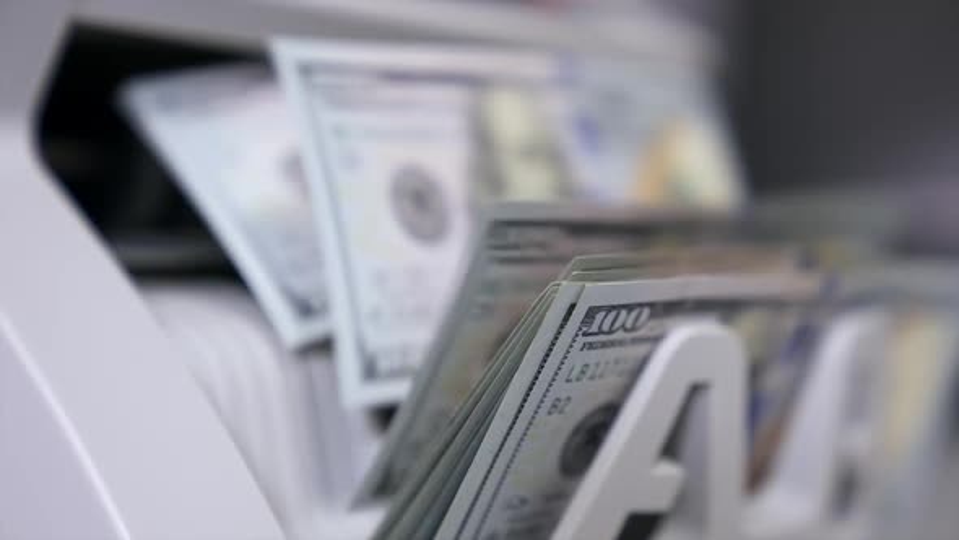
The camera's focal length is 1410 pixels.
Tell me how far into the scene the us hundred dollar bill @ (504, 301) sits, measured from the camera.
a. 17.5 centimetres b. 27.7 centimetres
b
